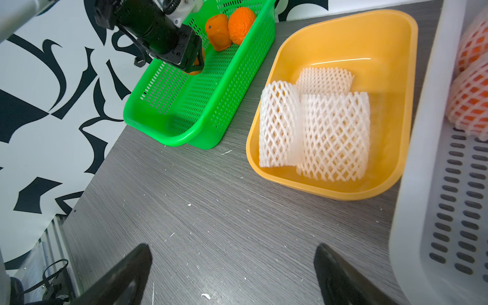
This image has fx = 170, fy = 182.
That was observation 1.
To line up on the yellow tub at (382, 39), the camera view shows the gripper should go up.
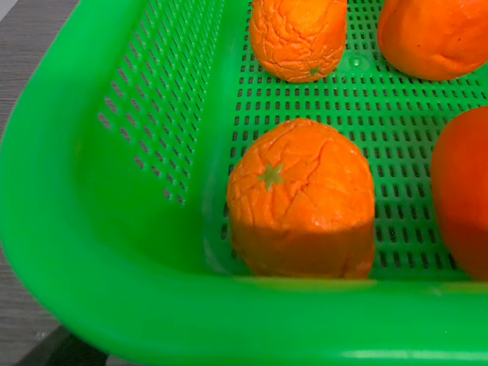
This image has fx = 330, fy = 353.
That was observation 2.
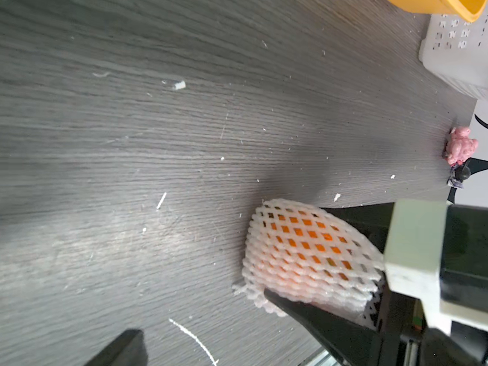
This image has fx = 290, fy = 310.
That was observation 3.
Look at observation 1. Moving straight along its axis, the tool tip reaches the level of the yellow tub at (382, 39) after 219 mm.
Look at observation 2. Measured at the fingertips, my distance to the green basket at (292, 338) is 40 mm.
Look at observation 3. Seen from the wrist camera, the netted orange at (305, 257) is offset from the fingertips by 19 mm to the right.
